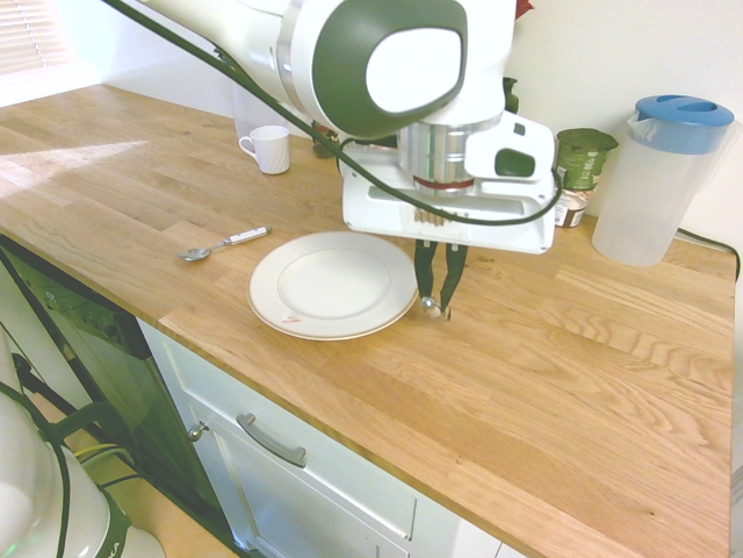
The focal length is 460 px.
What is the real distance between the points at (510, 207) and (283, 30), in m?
0.225
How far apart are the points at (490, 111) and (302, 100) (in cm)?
14.2
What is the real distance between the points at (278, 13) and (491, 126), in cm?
17.0
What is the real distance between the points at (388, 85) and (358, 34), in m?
0.032
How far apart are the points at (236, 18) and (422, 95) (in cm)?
14.7
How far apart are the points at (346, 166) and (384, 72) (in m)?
0.175
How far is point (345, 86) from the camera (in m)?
0.260
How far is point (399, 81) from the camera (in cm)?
26.8
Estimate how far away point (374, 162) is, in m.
0.409
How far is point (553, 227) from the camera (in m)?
0.384
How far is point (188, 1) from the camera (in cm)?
29.3
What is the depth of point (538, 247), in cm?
40.2
